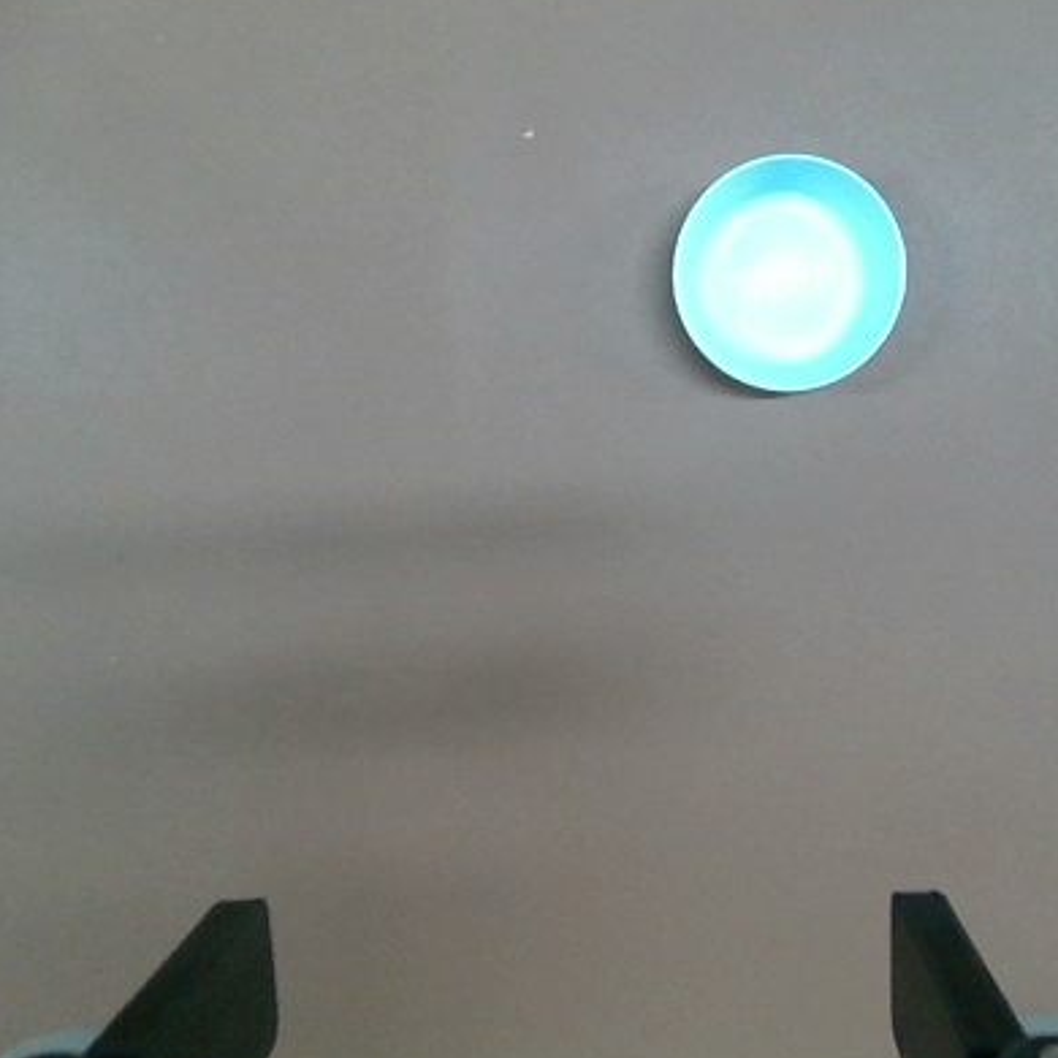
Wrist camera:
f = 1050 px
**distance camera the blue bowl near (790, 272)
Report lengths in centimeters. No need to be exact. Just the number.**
58

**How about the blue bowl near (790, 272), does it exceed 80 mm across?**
yes

